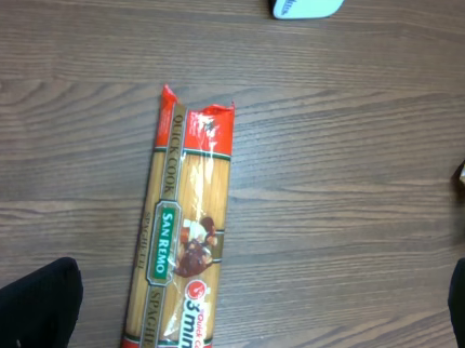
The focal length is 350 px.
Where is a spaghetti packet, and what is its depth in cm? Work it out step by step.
Location: (173, 299)
Edge pixels: (142, 216), (222, 228)
Size in the image = √((222 - 142)² + (228 - 216)²) = 81 px
True size ≈ 8.0 cm
Depth = focal length × true size / size in the image = 350 × 8.0 / 81 = 34.6 cm
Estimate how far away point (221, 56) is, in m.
0.416
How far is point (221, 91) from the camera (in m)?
0.409
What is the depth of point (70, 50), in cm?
37.4
